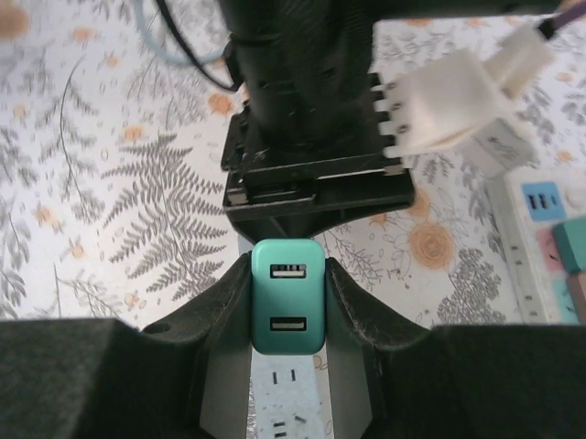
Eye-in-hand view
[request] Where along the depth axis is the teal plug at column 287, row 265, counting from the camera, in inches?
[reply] It's about 5.0 in away.
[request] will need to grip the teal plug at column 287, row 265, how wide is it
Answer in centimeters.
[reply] Somewhere near 2.0 cm.
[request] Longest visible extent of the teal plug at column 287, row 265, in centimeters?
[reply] I'd put the teal plug at column 287, row 265 at 3.9 cm.
